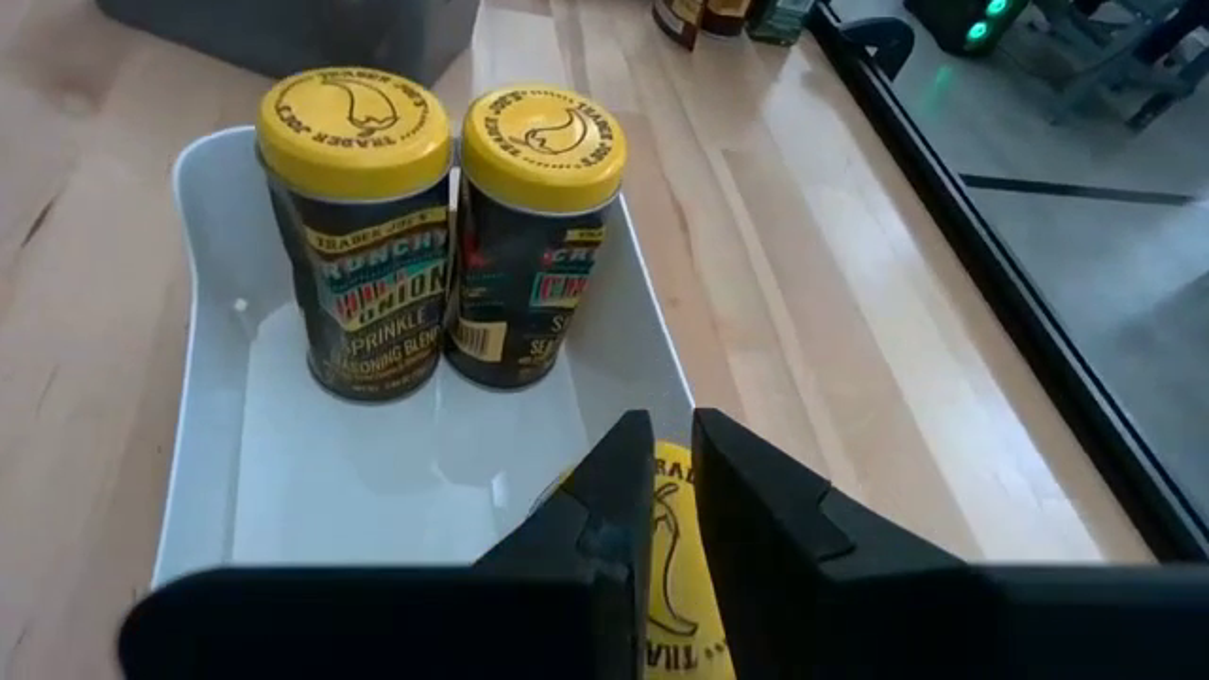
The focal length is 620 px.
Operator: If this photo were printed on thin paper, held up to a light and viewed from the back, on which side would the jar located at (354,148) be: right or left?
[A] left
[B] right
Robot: B
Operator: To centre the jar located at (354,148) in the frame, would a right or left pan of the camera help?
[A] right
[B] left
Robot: B
